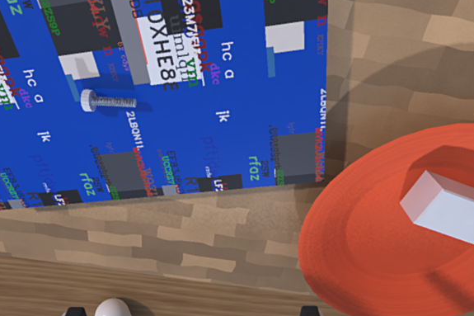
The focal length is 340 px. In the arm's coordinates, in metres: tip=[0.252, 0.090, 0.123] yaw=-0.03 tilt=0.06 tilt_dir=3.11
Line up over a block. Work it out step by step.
Block: at (448, 208)
Spot straight below the gripper: (213, 175)
Error right in the image ≈ 0.149 m
Error up in the image ≈ -0.014 m
Image right, in the arm's axes = (cos(yaw), sin(yaw)) = (cos(-0.03), sin(-0.03)) = (1.000, -0.030)
Image up, in the arm's axes = (-sin(yaw), cos(yaw)) = (0.030, 1.000)
Move = error right * image right + error up * image up = 0.149 * (1.000, -0.030) + (-0.014) * (0.030, 1.000) = (0.149, -0.018) m
Target = tip + move = (0.252, 0.090) + (0.149, -0.018) = (0.401, 0.072) m
Length of the move = sqrt(0.149^2 + (-0.018)^2) = 0.150 m
Lined up before the move (within 0.02 m)? 0.150 >= 0.02, so no
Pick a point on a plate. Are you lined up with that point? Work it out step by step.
Plate: at (382, 242)
Spot straight below the gripper: (213, 175)
Error right in the image ≈ 0.130 m
Error up in the image ≈ -0.066 m
Image right, in the arm's axes = (cos(yaw), sin(yaw)) = (cos(-0.03), sin(-0.03)) = (1.000, -0.030)
Image up, in the arm's axes = (-sin(yaw), cos(yaw)) = (0.030, 1.000)
Move = error right * image right + error up * image up = 0.130 * (1.000, -0.030) + (-0.066) * (0.030, 1.000) = (0.128, -0.070) m
Target = tip + move = (0.252, 0.090) + (0.128, -0.070) = (0.380, 0.020) m
Length of the move = sqrt(0.128^2 + (-0.070)^2) = 0.146 m
Lined up (within 0.02 m)? 0.146 >= 0.02, so no
